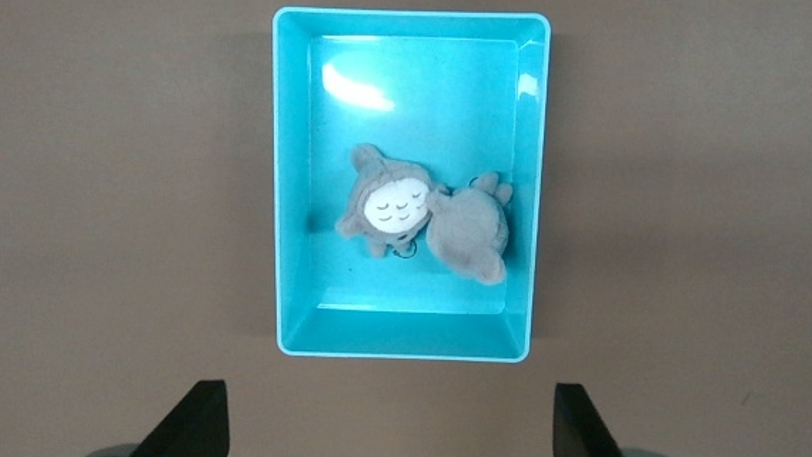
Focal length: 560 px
Is the small grey plush toy near (467, 229) positioned to the left or right of the gripper in this frame? right
How far must you still advance to be level with the small grey plush toy near (467, 229)? 376 mm
